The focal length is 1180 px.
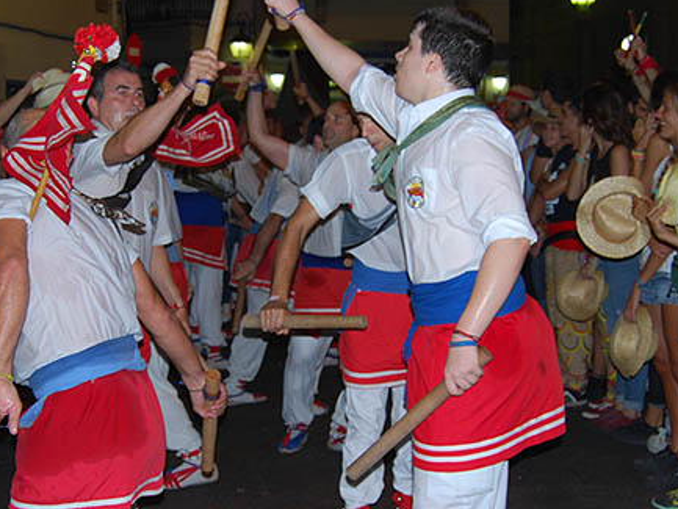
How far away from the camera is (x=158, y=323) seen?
4.05 m

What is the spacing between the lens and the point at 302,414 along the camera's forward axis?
301 inches

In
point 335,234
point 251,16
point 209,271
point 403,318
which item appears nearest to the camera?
point 403,318

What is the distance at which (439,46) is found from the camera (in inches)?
158

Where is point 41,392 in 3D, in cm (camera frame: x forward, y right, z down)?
(376, -96, 45)

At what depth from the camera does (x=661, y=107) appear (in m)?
6.71

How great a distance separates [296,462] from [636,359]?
214cm

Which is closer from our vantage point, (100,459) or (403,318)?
(100,459)

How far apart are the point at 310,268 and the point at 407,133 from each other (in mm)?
2939

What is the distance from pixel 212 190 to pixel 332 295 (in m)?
2.90

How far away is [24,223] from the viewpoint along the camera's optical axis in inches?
146

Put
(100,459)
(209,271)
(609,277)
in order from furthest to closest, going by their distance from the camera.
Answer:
(209,271)
(609,277)
(100,459)

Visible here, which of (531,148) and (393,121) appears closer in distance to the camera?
(393,121)

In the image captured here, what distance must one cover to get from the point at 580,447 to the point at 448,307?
4048mm

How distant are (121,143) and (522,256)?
1.36 m

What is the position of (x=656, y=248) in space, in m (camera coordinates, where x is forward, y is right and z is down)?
(6.73, 1.77, -0.03)

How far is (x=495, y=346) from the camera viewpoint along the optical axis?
4.01m

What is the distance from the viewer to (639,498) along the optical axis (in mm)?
6612

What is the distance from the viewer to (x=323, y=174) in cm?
533

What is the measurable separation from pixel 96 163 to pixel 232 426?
179 inches

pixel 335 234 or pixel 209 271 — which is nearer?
pixel 335 234

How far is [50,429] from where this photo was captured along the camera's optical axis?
145 inches

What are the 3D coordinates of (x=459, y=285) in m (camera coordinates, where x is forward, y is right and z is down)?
(3.98, 0.40, 0.11)
